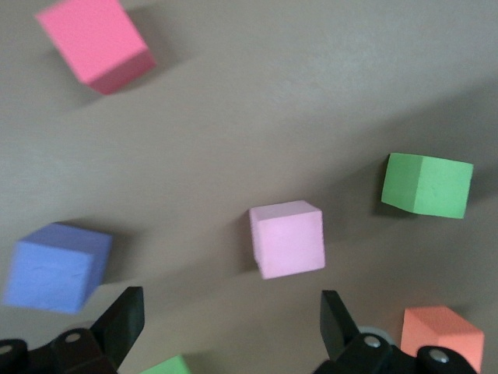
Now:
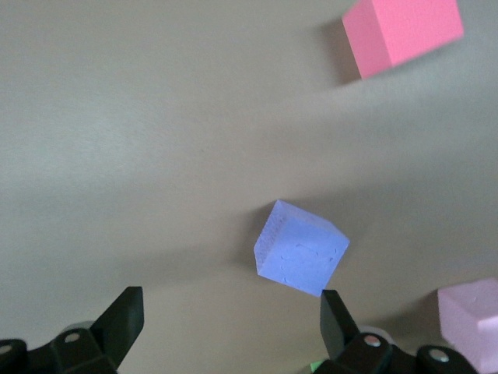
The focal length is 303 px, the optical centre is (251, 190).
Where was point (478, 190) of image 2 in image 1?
[252, 179]
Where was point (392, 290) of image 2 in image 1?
[195, 288]
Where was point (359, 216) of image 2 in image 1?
[140, 224]
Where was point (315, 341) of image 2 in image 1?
[132, 352]
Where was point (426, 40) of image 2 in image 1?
[110, 53]
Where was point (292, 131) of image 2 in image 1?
[48, 153]
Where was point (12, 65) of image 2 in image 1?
out of view
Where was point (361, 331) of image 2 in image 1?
on the gripper
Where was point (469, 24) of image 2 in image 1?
[198, 28]
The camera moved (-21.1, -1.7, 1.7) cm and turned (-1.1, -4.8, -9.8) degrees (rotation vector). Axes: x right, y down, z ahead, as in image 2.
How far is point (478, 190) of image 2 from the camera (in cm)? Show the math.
Same point in image 1: (252, 179)
Lens distortion: small
Without the rotation = (252, 179) rotated by (1.1, 4.8, 9.8) degrees = (280, 176)
Parallax in x = 280 − 478 = -198 px
Pixels from centre = 280 − 251 = 29 px
Depth = (focal length × move right − pixels from centre × move ahead) / parallax = (303 × (-21.1) − 29 × 1.7) / (-198) = (-6393.3 − 49.3) / (-198) = -6442.6 / (-198) = 32.5 cm
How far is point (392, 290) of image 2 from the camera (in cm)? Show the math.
Same point in image 1: (195, 288)
Lens distortion: small
Without the rotation = (195, 288) rotated by (1.1, 4.8, 9.8) degrees = (206, 272)
Parallax in x = 206 − 392 = -186 px
Pixels from centre = 206 − 251 = -45 px
Depth = (focal length × move right − pixels from centre × move ahead) / parallax = (303 × (-21.1) − (-45) × 1.7) / (-186) = (-6393.3 − (-76.5)) / (-186) = -6316.8 / (-186) = 34.0 cm
